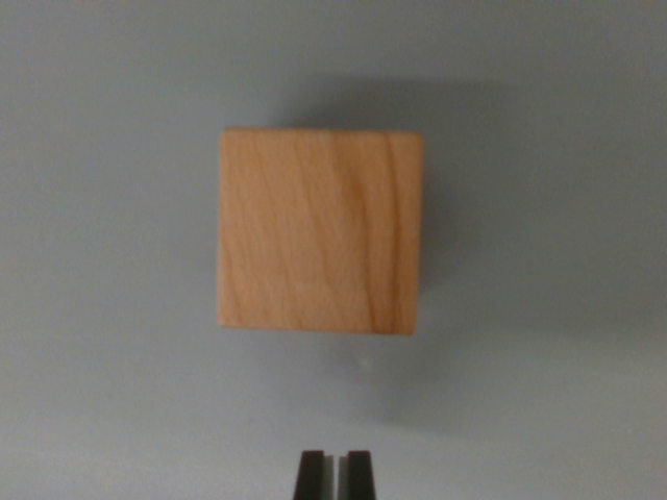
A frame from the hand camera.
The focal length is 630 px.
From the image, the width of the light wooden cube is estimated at 4.4 centimeters.
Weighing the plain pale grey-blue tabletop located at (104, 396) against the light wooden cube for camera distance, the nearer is the light wooden cube.
